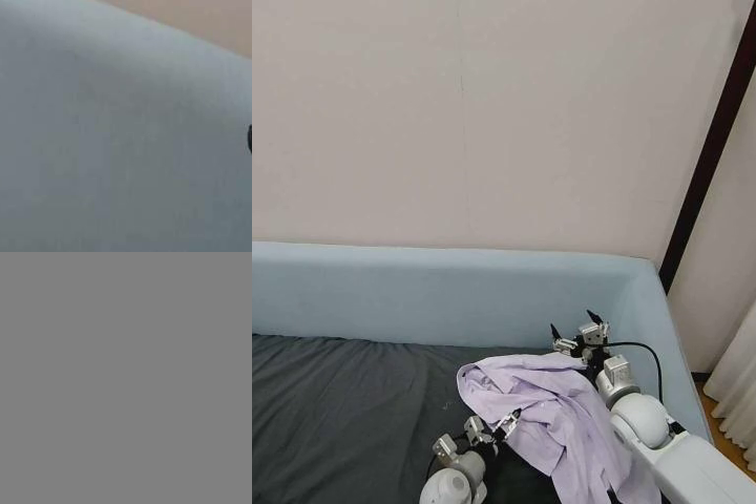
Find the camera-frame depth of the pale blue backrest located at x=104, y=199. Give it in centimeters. 46.1 cm.
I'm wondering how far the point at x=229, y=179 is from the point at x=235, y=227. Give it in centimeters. 5.0 cm.
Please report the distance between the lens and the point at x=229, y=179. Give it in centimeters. 42.6 cm.
